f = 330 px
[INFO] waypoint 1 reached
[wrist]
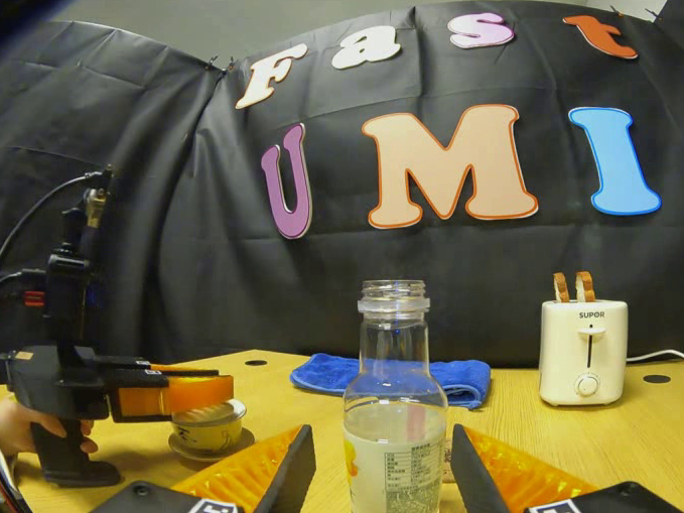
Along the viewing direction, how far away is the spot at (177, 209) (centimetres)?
104.4

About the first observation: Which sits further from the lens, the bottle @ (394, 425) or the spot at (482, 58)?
spot at (482, 58)

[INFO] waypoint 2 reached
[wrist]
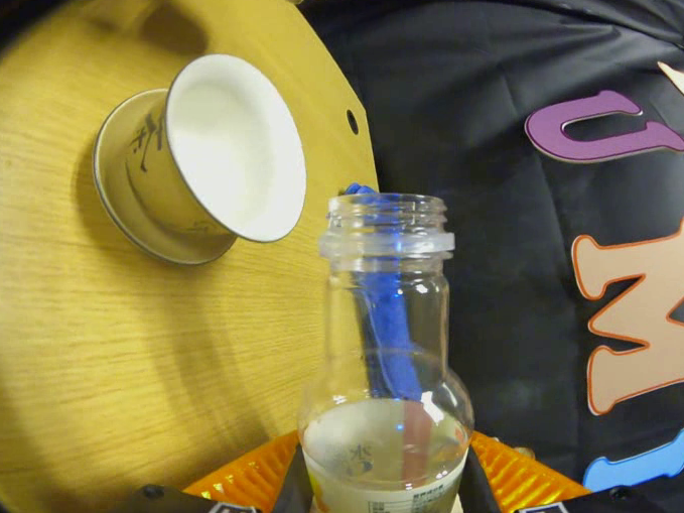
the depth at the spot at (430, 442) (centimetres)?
8.1

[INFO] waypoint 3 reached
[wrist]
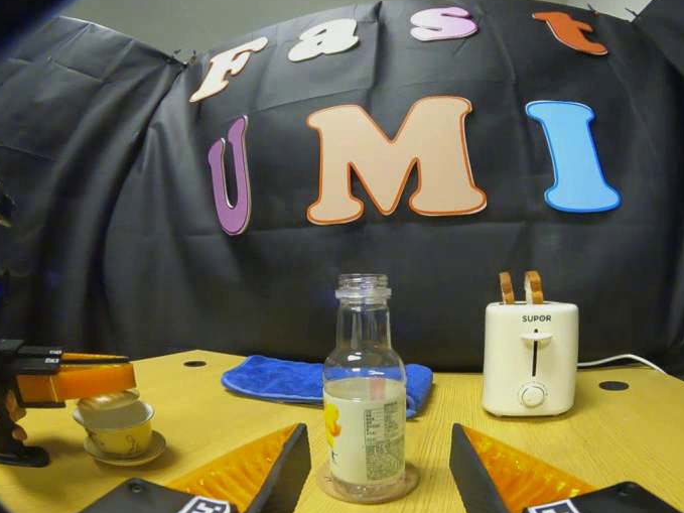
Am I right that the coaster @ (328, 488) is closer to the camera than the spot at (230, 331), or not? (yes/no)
Yes

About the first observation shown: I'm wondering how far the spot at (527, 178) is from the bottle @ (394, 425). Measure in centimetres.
59.5

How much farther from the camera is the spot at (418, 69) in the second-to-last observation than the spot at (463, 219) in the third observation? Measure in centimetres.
13.8

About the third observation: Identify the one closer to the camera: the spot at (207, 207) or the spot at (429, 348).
spot at (429, 348)

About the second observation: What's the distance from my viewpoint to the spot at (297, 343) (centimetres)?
25.5

